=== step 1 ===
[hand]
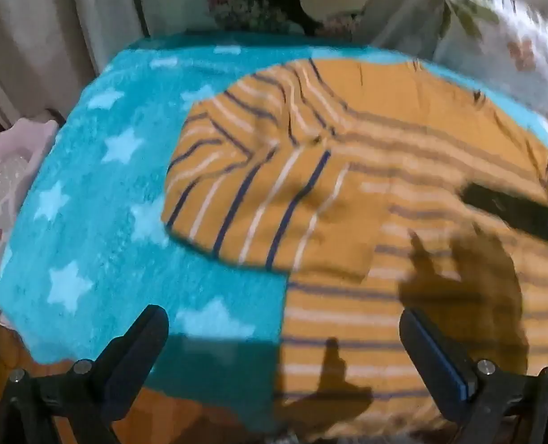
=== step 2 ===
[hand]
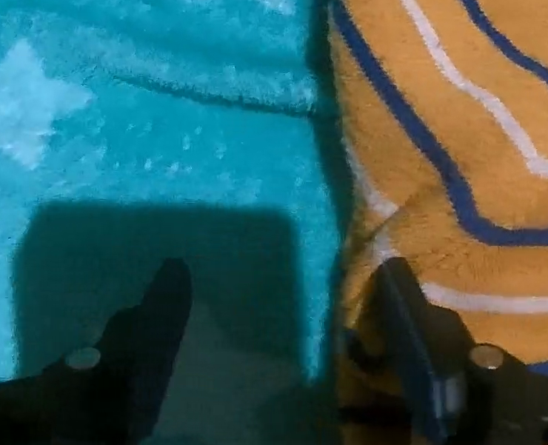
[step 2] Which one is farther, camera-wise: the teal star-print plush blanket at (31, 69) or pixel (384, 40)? the teal star-print plush blanket at (31, 69)
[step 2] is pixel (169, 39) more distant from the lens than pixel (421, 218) yes
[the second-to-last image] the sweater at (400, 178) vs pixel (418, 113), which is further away pixel (418, 113)
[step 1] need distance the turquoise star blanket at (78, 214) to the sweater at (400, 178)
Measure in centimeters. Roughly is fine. 35 cm
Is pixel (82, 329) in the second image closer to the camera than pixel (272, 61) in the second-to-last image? yes
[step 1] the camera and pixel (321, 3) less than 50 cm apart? yes
